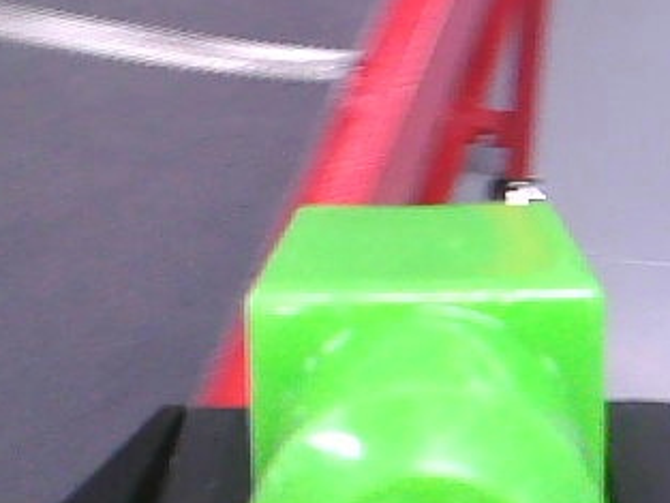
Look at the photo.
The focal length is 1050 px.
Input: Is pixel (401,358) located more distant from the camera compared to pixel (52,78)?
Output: no
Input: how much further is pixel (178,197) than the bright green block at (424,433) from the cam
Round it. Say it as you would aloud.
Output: forty-five centimetres
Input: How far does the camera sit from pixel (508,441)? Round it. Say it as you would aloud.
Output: nine centimetres
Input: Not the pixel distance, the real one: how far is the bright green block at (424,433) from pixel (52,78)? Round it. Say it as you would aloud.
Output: fifty-six centimetres
